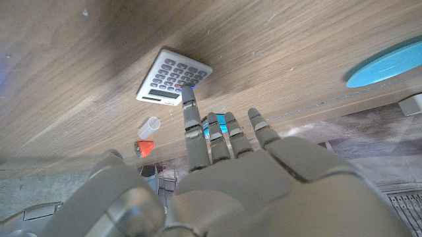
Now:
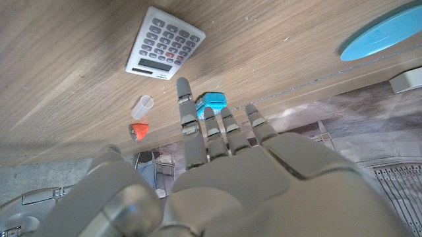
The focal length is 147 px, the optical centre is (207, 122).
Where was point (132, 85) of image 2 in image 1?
[141, 108]
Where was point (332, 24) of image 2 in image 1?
[337, 56]
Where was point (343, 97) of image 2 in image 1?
[351, 118]
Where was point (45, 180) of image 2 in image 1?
[48, 192]
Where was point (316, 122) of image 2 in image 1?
[323, 143]
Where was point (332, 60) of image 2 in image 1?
[338, 86]
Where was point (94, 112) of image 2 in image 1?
[102, 131]
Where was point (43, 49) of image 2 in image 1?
[62, 80]
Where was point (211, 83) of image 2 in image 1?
[217, 106]
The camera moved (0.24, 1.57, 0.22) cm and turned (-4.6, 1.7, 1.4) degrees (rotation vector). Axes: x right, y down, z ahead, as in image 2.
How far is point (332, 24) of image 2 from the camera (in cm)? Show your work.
Match in image 1: (337, 56)
Lens distortion: small, but non-square pixels can throw off triangulation
Estimated depth: about 17.5 cm
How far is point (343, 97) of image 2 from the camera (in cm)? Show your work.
Match in image 1: (351, 118)
Lens distortion: small
Without the rotation = (351, 118) rotated by (4.6, -1.7, -1.4) degrees = (343, 103)
Disparity in y = 103 - 97 = 6 px, too small to triangulate
Estimated depth: about 53.3 cm
